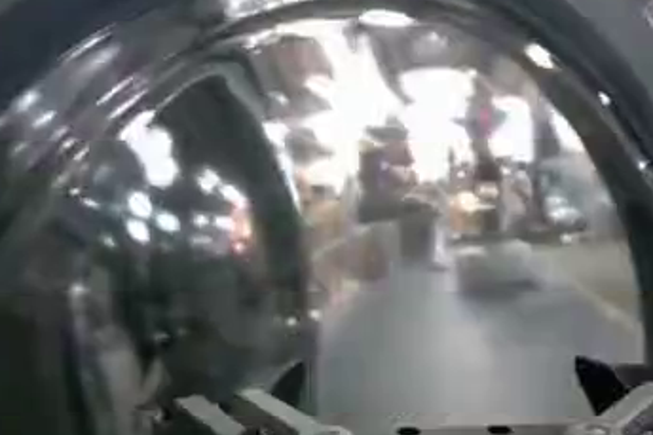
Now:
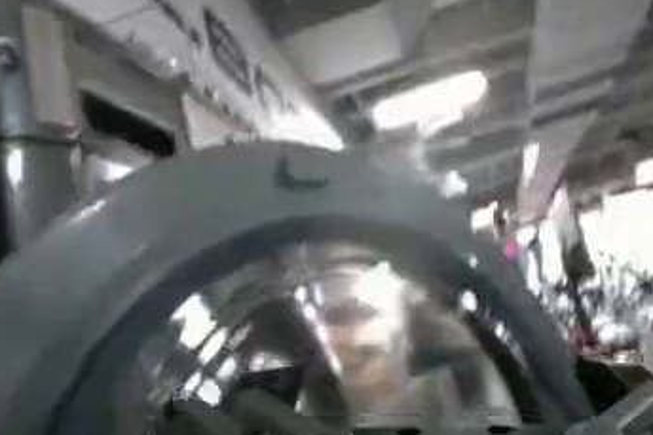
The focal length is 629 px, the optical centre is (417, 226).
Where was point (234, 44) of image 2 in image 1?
out of view
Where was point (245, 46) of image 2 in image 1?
out of view
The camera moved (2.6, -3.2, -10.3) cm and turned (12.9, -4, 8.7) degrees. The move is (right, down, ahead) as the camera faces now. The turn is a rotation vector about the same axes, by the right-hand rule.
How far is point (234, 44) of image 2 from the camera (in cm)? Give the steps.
Match in image 1: out of view, so can't triangulate
Estimated depth ≈ 414.1 cm
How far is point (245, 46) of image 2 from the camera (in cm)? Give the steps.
Match in image 1: out of view, so can't triangulate
Estimated depth ≈ 439.2 cm
